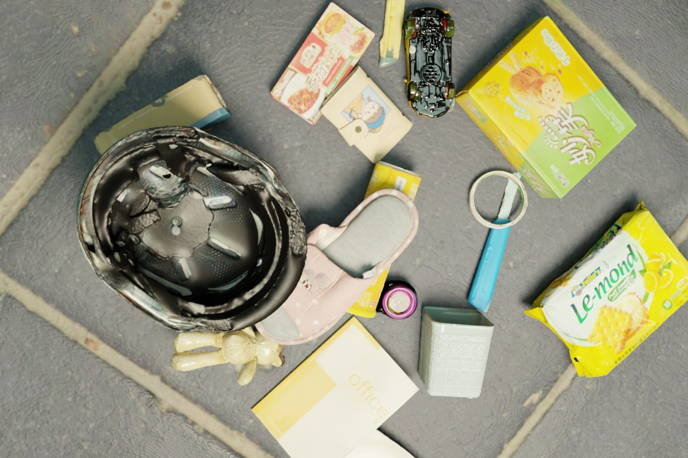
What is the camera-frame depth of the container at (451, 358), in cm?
87.7
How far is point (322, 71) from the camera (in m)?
0.82
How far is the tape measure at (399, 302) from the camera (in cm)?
88.1
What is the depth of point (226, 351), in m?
0.79
